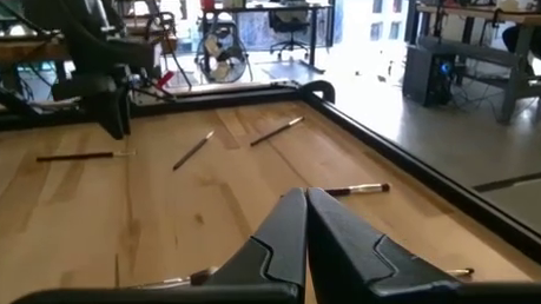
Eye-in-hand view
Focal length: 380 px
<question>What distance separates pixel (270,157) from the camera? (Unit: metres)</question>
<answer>Around 0.561 metres.</answer>
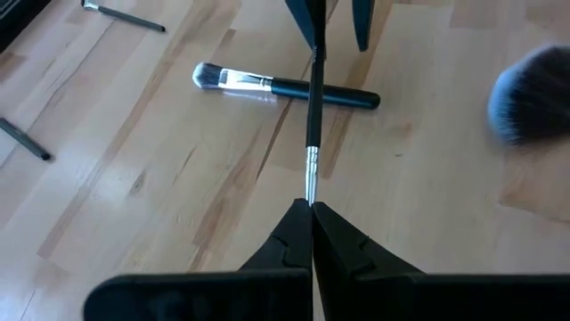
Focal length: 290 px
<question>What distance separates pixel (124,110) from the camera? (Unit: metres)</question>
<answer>Around 0.237 metres.</answer>
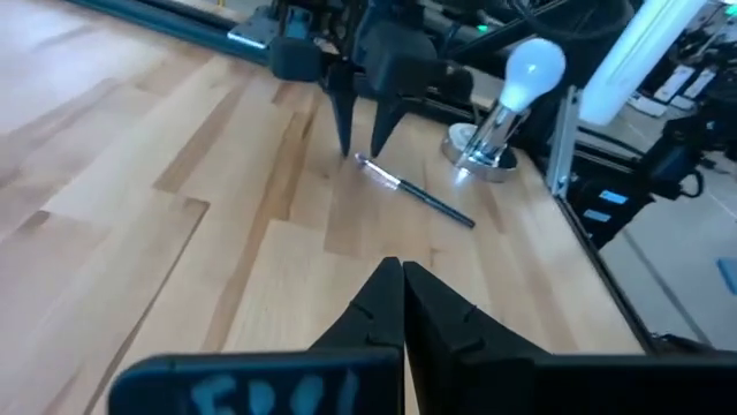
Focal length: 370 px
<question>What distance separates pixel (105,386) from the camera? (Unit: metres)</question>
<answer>Around 0.166 metres.</answer>
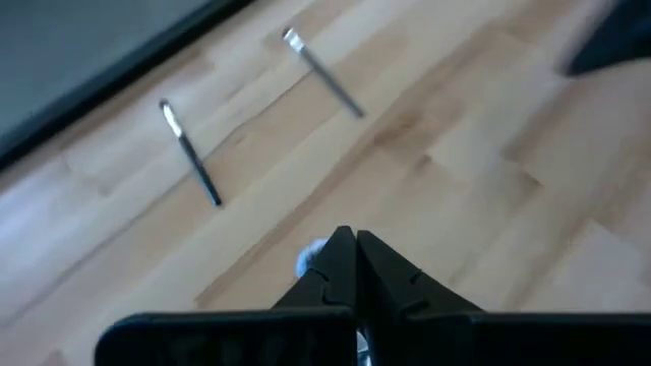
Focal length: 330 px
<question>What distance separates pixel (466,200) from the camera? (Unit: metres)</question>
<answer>Around 0.268 metres.</answer>
